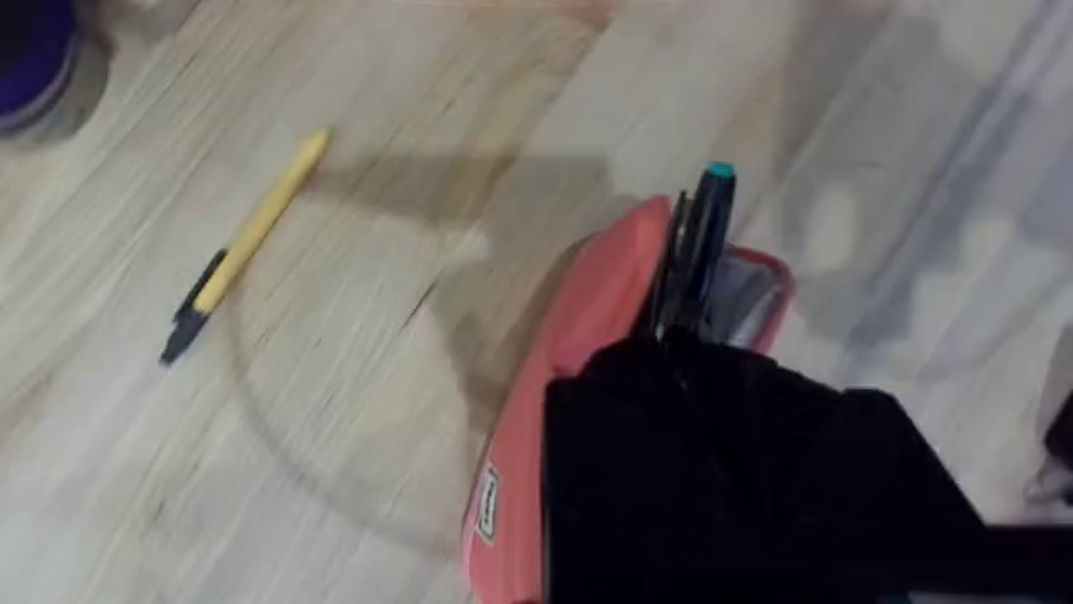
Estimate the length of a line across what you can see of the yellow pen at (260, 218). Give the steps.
True size ≈ 14.7 cm
Edges: (160, 360), (322, 131)
Size in pixels = sqrt((322 - 160)^2 + (360 - 131)^2) = 281 px
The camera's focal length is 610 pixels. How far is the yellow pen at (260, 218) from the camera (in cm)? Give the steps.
Distance = focal length * true size / size in pixels = 610 * 14.7 / 281 = 31.9 cm
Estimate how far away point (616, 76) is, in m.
0.351
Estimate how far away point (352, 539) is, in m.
0.341
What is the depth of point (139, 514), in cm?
32.7
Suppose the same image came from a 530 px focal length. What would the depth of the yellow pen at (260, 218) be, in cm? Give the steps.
Distance = focal length * true size / size in pixels = 530 * 14.7 / 281 = 27.7 cm
